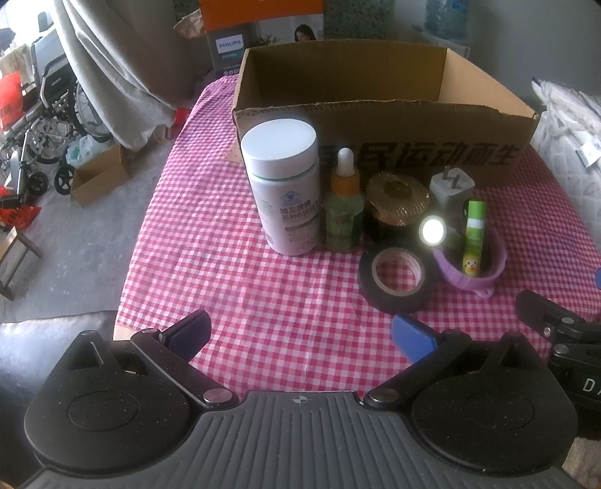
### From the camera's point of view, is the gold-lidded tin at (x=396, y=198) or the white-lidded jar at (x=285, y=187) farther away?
The gold-lidded tin, by depth.

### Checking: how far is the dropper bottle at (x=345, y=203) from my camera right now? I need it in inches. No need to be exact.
The depth is 8in.

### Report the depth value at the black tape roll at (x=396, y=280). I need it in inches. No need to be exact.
8in.

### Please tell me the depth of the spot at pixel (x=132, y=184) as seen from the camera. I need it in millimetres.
The spot at pixel (x=132, y=184) sits about 1036mm away.

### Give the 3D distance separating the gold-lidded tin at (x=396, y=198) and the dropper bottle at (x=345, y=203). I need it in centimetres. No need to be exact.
That's roughly 5cm.

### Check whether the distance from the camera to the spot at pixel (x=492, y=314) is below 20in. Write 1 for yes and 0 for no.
1

